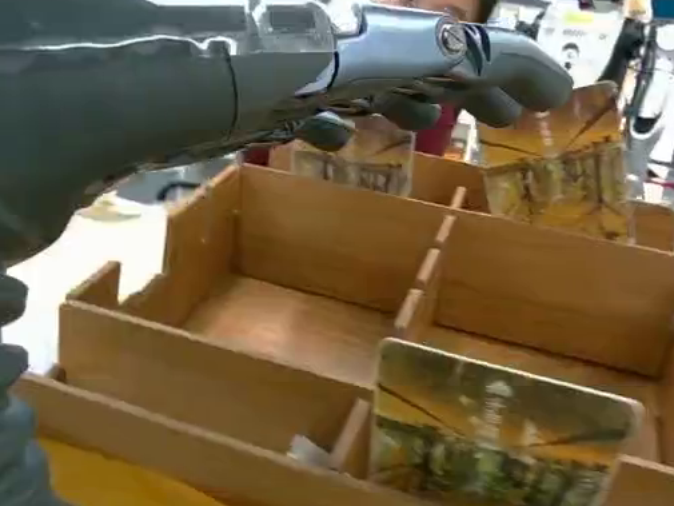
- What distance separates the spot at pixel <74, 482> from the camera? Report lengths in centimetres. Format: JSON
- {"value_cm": 14.9}
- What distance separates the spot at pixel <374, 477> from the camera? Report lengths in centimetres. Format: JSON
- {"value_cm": 14.6}
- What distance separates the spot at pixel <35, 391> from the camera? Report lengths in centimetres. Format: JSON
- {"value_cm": 15.4}
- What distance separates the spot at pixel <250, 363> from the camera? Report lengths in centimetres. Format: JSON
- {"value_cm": 16.3}
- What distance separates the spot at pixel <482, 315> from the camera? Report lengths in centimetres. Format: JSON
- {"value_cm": 22.7}
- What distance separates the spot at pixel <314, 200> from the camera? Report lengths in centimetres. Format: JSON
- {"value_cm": 24.2}
